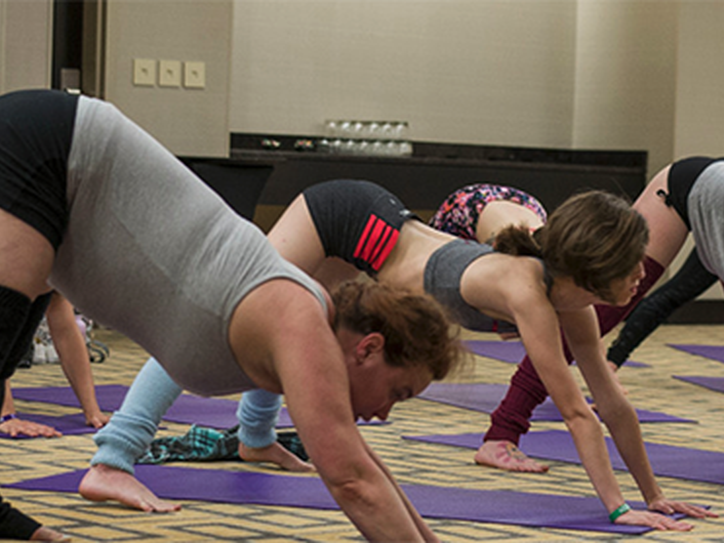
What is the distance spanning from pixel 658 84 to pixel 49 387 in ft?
17.8

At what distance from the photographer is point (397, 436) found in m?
4.47

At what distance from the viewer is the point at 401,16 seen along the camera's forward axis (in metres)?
9.59

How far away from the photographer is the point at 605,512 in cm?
315

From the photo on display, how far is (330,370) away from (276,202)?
5.93m

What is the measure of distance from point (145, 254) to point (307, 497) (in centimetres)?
121

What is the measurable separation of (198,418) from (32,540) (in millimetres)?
1903

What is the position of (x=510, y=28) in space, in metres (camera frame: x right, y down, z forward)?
(0.94, -1.55, 9.99)

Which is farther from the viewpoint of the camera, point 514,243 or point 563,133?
point 563,133

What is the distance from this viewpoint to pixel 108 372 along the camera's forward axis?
6.18 m

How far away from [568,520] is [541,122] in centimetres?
731

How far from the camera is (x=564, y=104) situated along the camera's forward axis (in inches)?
404

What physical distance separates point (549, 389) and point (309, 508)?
535 mm

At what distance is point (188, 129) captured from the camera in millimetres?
7985

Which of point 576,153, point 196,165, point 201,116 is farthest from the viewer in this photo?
point 576,153

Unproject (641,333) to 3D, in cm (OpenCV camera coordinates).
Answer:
(103, 23, 575)

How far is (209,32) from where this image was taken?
26.2 feet

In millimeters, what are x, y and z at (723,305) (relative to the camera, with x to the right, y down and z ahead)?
(2343, 222, 10107)

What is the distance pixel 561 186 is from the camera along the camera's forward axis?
909cm

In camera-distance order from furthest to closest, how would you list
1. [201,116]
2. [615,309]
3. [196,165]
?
1. [201,116]
2. [196,165]
3. [615,309]

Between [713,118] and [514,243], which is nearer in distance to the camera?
[514,243]

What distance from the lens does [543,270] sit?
3.16 meters

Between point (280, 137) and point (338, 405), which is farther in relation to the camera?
point (280, 137)
